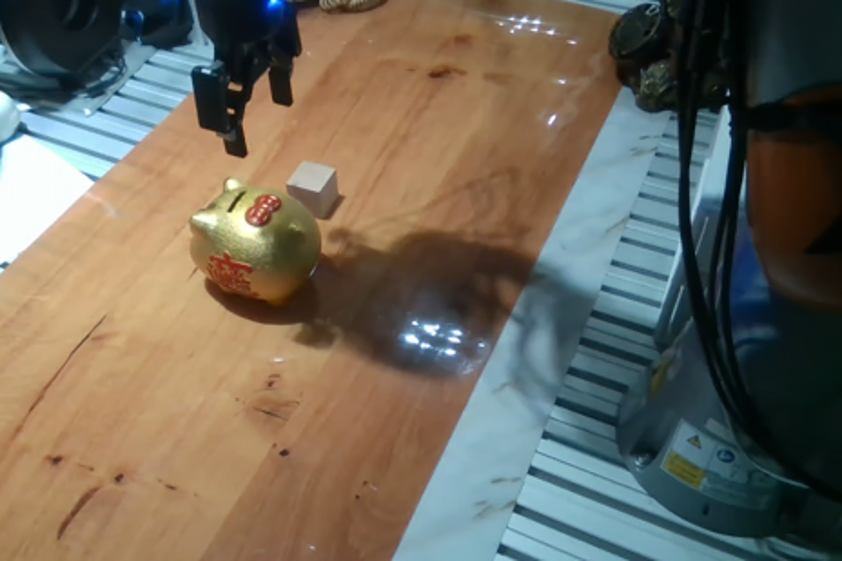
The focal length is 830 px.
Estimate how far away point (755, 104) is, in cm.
49.8
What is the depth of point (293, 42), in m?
0.82
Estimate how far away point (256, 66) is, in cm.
75.9
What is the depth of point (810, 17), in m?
0.46
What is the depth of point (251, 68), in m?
0.76
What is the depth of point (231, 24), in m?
0.71
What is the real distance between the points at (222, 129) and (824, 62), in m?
0.48
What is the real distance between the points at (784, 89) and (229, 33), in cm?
44.5
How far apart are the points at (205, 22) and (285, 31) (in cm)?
11.1
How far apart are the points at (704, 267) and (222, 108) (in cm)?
44.3
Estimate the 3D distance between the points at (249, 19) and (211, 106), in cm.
8.3
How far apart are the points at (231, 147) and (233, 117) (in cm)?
3.6
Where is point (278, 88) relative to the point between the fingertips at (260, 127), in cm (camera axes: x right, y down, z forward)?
1.7, -4.3, 1.1
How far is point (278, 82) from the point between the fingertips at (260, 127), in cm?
5.1
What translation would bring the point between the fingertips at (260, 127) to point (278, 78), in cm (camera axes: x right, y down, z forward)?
1.8, -5.0, 0.2
